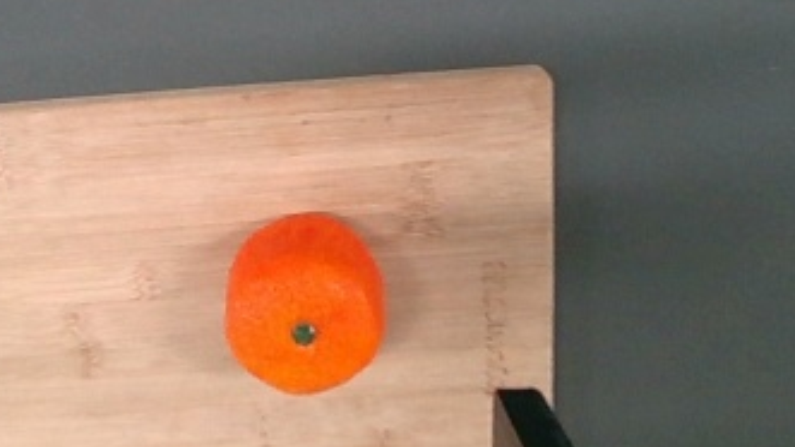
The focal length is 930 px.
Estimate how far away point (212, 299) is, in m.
0.418
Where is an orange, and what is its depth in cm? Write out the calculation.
Location: (306, 279)
Edges: (306, 215), (306, 392)
Span in the image = 392 - 215 = 177 px
True span: about 7.1 cm
Distance from the camera = focal length * true span / span in the image = 930 * 7.1 / 177 = 37.3 cm
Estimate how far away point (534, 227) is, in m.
0.405
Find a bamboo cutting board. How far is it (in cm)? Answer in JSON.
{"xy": [22, 258], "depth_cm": 41.4}
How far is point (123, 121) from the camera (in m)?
0.395
